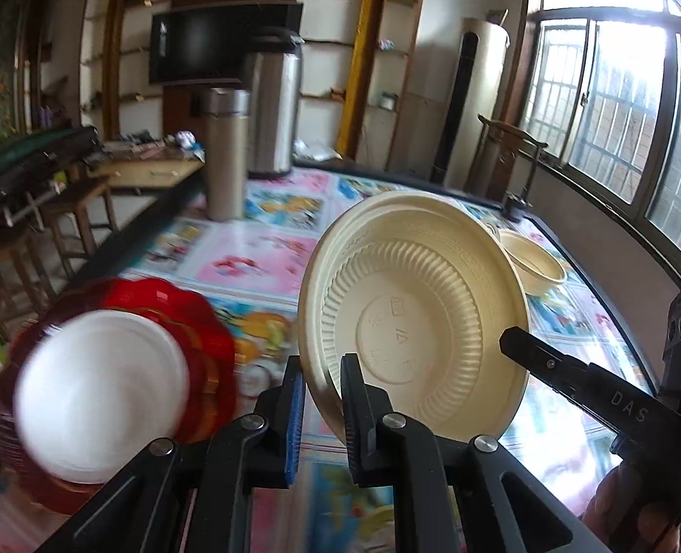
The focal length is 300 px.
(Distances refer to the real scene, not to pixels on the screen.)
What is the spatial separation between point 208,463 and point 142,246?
364 mm

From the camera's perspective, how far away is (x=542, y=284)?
363mm

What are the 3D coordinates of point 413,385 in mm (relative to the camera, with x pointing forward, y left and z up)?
(169, -44, -65)

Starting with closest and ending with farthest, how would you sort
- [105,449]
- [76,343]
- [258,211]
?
[105,449]
[76,343]
[258,211]

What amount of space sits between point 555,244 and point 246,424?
31.50 inches

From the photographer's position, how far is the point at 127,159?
74.03 inches

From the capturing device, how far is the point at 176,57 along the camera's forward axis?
5.592 ft

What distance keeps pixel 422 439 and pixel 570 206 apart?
5.731 ft

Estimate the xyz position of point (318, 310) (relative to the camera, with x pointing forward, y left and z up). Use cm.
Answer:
(11.7, 0.8, -1.3)

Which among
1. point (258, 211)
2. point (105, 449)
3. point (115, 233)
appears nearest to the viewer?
point (105, 449)

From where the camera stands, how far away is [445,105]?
6.513 ft

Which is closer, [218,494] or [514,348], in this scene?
[218,494]

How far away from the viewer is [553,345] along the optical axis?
31.9 centimetres

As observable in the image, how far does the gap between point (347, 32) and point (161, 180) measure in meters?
1.900

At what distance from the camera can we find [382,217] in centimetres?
16.5

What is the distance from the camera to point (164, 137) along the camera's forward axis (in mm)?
2204

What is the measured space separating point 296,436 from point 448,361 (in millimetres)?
127

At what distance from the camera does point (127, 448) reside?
0.448 feet

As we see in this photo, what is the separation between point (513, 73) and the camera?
1.608m

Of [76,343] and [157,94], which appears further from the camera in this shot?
[157,94]

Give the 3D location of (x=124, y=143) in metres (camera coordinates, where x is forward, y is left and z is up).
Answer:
(2.059, 1.967, 1.258)

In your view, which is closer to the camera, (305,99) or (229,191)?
(229,191)

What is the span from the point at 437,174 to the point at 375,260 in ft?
7.196
